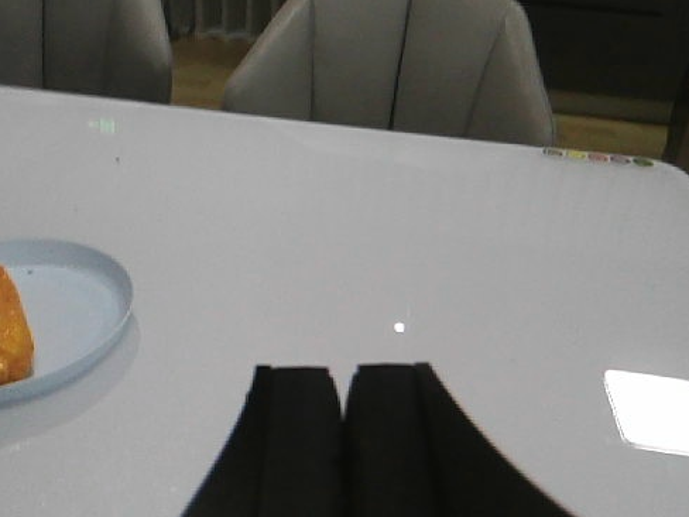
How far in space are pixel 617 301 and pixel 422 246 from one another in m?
0.176

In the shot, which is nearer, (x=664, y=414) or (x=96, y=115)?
(x=664, y=414)

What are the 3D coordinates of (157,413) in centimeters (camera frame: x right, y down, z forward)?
(-12.0, 9.9, 44.9)

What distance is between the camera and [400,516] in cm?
8.9

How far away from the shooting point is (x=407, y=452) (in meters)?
0.100

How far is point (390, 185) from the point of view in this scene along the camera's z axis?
0.770m

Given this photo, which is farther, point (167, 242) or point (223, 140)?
point (223, 140)

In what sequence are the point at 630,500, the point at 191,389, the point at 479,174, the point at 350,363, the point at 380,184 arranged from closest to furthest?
the point at 630,500
the point at 191,389
the point at 350,363
the point at 380,184
the point at 479,174

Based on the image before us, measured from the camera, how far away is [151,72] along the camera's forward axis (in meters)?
1.088

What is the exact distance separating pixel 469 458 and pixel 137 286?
1.662 feet

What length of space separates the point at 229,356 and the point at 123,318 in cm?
8.1

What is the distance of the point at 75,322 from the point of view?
51.9cm

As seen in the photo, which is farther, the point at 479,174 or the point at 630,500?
the point at 479,174

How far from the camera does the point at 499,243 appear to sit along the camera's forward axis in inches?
26.70

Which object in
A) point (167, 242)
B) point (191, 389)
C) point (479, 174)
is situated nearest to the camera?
point (191, 389)

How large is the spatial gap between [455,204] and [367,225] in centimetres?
11.4

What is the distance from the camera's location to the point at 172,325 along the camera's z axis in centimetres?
52.6

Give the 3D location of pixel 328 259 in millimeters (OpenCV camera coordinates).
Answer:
(-15, 1, 626)

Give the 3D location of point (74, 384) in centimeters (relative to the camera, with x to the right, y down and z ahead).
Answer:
(-18.0, 8.4, 46.6)

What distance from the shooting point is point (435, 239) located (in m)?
0.673

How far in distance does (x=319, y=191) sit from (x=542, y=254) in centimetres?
23.8

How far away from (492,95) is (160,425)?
2.355 ft

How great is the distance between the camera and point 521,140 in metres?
0.935
